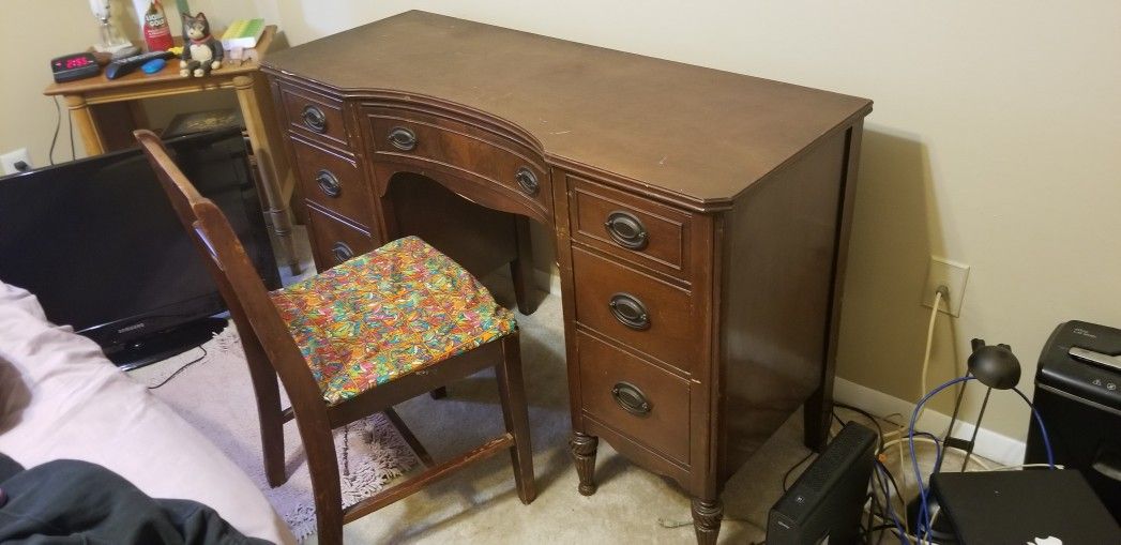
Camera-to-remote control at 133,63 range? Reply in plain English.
From the viewpoint of this photo, the remote control at 133,63 is 3.14 m away.
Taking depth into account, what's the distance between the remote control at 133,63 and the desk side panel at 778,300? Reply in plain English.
The actual distance between the remote control at 133,63 and the desk side panel at 778,300 is close to 1.88 m.
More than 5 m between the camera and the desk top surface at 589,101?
No.
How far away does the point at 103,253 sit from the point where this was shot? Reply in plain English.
The depth at the point at 103,253 is 2.86 m.
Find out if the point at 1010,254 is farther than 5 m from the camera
No.
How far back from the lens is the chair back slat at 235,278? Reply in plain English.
Relative to the camera, the chair back slat at 235,278 sits at a depth of 2.00 m.
